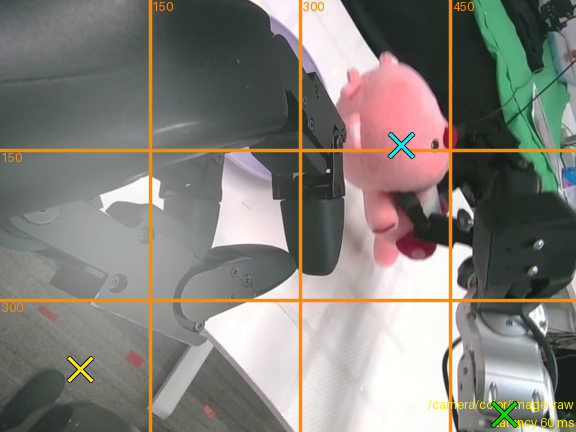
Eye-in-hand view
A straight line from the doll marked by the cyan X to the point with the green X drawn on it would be 22 centimetres long.
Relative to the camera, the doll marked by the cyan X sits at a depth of 29 centimetres.
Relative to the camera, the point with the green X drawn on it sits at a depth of 26 centimetres.
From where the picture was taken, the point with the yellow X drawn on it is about 83 centimetres away.
